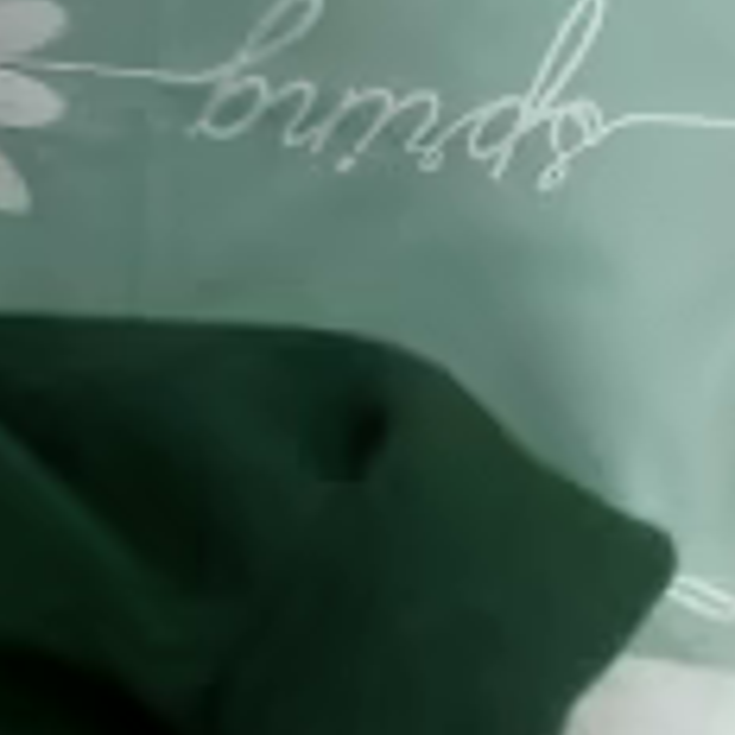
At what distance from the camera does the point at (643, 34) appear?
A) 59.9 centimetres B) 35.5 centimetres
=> B
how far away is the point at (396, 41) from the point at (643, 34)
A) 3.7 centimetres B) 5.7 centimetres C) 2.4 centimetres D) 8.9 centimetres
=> B
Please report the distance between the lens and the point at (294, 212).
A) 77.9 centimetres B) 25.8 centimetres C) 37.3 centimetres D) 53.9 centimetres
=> C
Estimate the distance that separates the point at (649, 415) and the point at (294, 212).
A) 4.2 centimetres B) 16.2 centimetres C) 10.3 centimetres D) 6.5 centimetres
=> C
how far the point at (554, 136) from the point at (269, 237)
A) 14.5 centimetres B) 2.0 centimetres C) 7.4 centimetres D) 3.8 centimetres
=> C
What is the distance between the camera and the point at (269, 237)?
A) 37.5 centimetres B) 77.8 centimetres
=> A
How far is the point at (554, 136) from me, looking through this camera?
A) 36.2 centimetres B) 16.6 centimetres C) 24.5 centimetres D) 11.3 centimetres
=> A
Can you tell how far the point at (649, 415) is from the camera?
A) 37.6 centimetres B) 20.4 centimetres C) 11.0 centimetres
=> A
